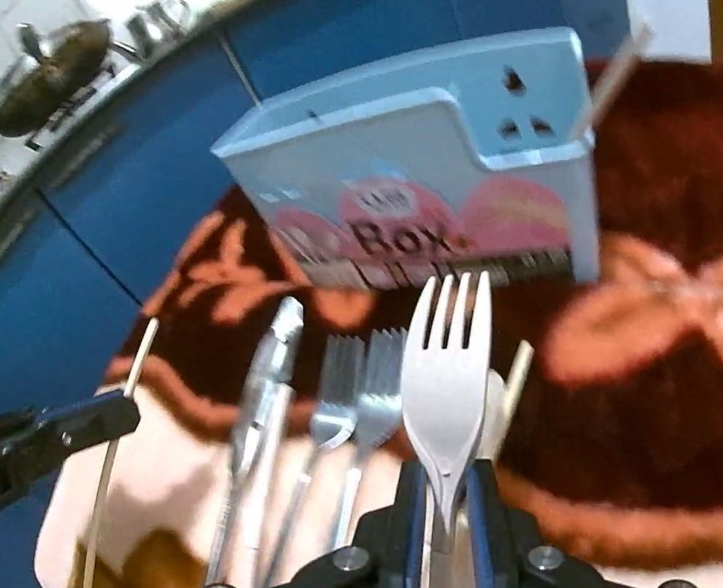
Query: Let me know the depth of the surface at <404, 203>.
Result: ~8.2 inches
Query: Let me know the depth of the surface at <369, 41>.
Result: ~30.5 inches
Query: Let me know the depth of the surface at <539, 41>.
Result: ~6.9 inches
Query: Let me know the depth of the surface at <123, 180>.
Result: ~25.8 inches
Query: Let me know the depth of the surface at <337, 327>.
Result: ~9.9 inches
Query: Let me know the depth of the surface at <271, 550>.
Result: ~7.0 inches
